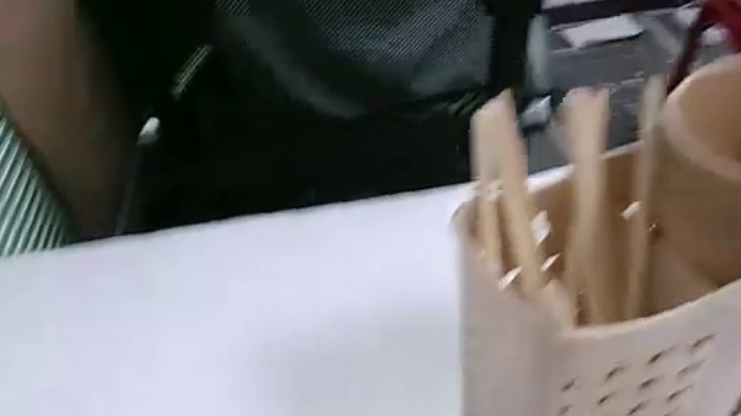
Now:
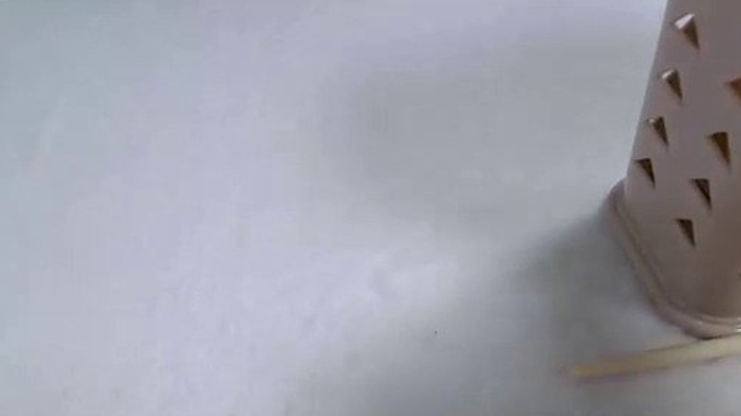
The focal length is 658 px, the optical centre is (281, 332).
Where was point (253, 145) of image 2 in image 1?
out of view
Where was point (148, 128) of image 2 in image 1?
[118, 411]
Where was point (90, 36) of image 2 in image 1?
[66, 333]
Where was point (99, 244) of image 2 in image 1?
out of view
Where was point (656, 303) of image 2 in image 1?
out of view
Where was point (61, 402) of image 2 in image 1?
out of view
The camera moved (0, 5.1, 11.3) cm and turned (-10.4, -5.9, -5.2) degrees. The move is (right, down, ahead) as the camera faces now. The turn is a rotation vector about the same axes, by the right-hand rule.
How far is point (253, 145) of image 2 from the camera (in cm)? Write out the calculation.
Same point in image 1: out of view, so can't triangulate
Depth by eye ≈ 24.9 cm
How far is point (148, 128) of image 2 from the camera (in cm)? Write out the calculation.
Same point in image 1: (118, 411)
Lens distortion: small
Without the rotation = (118, 411) rotated by (10.4, 5.9, 5.2) degrees = (188, 279)
Disparity in y = 279 − 128 = 151 px
Pixels from centre = 279 − 332 = -53 px
Depth = (focal length × move down − pixels from centre × move ahead) ÷ disparity = (658 × 5.1 − (-53) × 11.3) ÷ 151 = (3355.8 − (-598.9)) ÷ 151 = 3954.7 ÷ 151 = 26.2 cm
